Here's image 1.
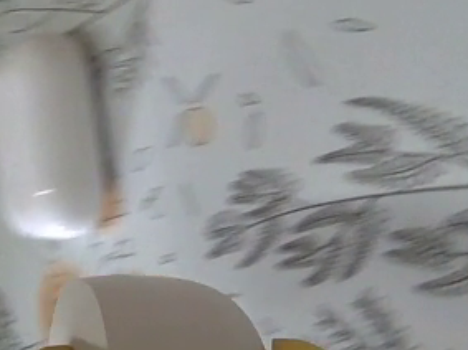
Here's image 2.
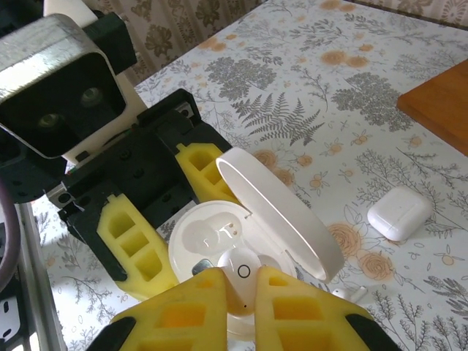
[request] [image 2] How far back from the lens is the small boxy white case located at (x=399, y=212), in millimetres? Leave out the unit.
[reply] 287
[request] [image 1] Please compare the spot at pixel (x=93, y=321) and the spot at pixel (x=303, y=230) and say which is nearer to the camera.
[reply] spot at pixel (x=93, y=321)
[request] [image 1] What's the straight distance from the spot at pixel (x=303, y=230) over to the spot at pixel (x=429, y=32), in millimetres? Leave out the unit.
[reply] 47
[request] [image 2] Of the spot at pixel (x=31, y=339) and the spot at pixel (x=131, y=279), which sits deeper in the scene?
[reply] spot at pixel (x=31, y=339)
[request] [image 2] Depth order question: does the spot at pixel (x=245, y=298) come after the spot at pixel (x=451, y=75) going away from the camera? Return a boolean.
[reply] false
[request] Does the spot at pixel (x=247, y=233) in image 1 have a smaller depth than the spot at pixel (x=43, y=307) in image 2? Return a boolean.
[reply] true
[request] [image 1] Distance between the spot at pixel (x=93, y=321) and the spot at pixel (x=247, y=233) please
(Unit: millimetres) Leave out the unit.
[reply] 68
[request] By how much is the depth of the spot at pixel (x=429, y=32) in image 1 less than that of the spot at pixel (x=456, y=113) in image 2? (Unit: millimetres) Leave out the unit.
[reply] 230
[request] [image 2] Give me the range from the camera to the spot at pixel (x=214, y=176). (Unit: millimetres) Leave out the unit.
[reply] 139
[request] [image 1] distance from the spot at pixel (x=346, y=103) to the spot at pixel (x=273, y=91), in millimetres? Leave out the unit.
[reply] 18
